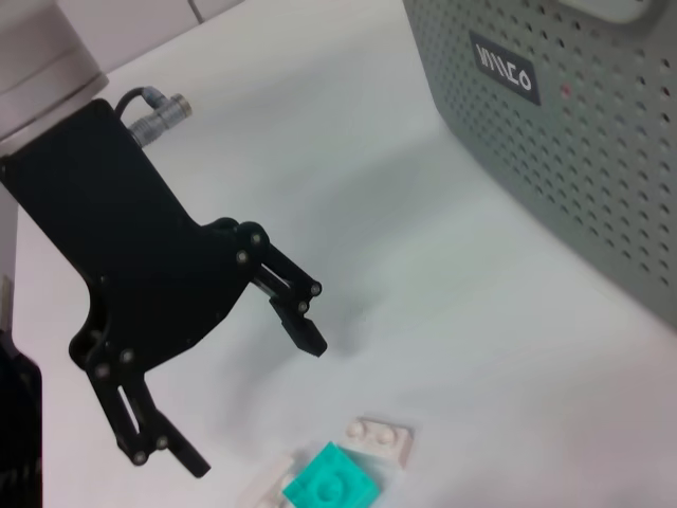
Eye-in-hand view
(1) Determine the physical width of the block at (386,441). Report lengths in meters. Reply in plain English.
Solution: It measures about 0.015 m.
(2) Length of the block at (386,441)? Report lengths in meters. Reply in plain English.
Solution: Somewhere around 0.032 m.
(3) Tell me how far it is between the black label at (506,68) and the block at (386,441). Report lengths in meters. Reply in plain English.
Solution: It's about 0.178 m.
